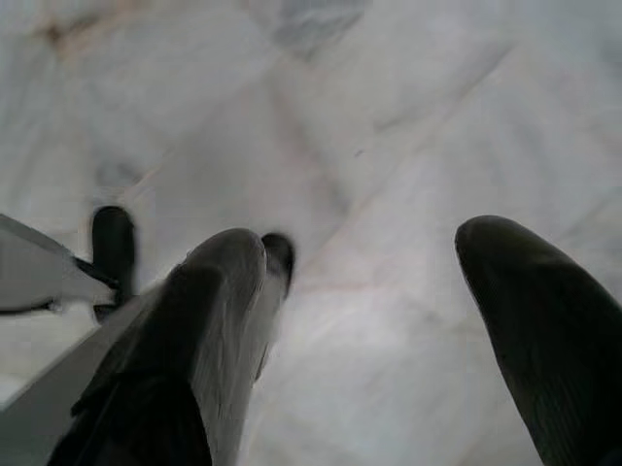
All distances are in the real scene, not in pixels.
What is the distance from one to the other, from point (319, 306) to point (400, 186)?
23.6 centimetres

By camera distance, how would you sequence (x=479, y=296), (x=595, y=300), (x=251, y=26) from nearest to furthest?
(x=595, y=300), (x=479, y=296), (x=251, y=26)

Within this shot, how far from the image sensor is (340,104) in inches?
24.19

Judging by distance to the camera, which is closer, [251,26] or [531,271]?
[531,271]

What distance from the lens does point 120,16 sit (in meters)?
0.604

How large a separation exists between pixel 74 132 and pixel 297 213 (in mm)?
382

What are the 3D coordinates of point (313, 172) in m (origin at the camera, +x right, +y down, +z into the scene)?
(-0.001, -0.086, 0.627)

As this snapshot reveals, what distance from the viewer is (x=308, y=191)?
631mm

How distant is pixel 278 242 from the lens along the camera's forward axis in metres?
0.623

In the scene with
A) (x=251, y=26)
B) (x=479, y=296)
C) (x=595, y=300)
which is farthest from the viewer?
(x=251, y=26)

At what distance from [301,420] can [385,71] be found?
592 mm

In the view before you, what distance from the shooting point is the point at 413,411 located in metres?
0.675

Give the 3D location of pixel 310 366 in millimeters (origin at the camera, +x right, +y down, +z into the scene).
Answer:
(-6, 236, 661)

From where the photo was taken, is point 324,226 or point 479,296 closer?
point 479,296

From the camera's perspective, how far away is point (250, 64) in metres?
0.609

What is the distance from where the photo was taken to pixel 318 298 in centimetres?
65.0

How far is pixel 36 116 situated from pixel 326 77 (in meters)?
0.468

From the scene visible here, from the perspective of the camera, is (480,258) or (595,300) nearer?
(595,300)

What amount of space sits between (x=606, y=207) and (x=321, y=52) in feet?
1.678

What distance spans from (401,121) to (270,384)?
0.483 meters

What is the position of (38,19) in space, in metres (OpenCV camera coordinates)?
(-0.429, -0.320, 0.609)

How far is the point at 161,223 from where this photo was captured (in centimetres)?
64.1

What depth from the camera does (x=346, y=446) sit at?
680 millimetres
